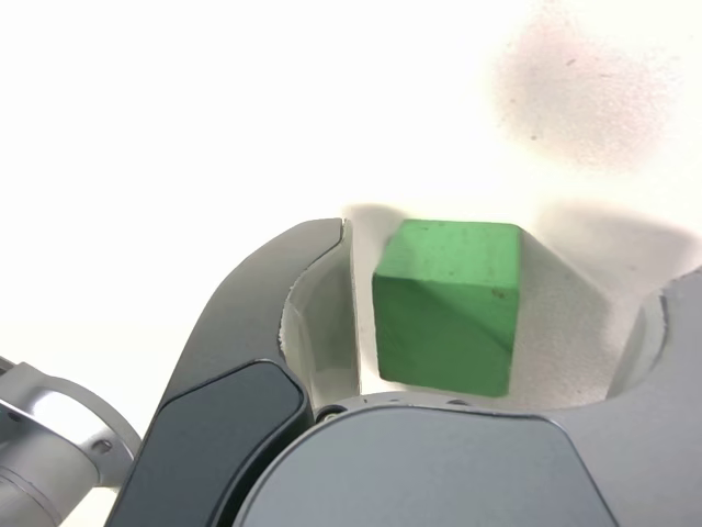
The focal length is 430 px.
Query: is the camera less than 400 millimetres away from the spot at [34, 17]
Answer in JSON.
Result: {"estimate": true}
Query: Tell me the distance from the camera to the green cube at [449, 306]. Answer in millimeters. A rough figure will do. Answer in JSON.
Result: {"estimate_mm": 113}
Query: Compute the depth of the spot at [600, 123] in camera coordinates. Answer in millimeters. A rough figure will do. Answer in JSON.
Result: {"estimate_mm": 117}
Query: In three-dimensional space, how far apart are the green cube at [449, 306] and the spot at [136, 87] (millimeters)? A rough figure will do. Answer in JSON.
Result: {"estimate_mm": 141}
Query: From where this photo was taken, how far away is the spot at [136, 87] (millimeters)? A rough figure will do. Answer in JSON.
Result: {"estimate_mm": 161}
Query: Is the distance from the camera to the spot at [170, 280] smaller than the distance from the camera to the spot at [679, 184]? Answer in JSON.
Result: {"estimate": false}
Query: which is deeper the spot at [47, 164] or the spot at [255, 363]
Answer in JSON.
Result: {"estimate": "spot at [47, 164]"}
